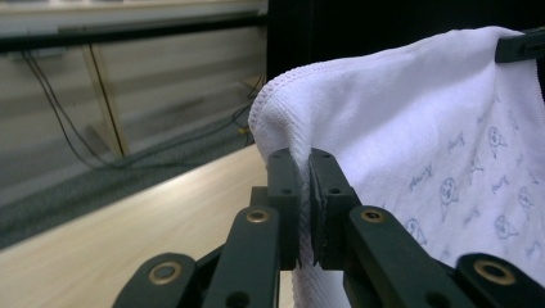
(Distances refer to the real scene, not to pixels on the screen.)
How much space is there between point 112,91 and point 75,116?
0.19 m

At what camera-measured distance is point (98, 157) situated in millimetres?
1399

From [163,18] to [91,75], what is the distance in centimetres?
40.3

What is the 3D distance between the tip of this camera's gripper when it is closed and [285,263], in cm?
4.3

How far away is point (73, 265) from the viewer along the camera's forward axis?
348mm

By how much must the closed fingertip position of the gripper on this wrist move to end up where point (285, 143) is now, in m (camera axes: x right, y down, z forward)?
(-0.004, -0.012, 0.006)

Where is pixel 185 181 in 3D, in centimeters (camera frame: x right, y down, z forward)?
(-15.0, 4.7, 48.0)

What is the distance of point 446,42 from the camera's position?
0.662 feet

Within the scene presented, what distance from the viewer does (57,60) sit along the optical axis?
1.07 m

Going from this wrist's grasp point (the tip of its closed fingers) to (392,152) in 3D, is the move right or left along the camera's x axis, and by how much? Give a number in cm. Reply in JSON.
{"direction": "right", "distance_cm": 6.2}

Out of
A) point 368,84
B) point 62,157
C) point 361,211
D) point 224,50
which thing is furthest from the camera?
point 224,50

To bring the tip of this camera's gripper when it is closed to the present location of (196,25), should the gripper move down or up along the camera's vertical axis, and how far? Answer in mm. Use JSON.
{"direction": "up", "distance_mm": 477}

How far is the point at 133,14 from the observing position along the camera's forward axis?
3.838 feet

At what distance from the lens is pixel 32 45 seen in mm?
753

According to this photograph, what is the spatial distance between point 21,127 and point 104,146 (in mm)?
354

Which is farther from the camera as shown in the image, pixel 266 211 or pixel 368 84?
pixel 368 84

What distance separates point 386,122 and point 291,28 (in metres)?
1.33

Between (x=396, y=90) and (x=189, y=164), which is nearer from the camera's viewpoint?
(x=396, y=90)

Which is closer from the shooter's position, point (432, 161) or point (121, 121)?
point (432, 161)

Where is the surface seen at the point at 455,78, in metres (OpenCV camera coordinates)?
(0.139, -0.058, 0.211)

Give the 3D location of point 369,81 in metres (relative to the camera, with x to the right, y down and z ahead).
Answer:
(0.056, -0.042, 0.160)

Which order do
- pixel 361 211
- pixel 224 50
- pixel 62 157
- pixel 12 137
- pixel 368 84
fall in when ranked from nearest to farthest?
pixel 361 211
pixel 368 84
pixel 12 137
pixel 62 157
pixel 224 50

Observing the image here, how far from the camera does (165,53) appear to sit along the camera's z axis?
1385mm

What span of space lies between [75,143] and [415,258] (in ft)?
5.08

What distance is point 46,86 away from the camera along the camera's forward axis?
3.568 ft

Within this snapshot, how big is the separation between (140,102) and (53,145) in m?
0.43

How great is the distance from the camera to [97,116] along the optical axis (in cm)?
129.5
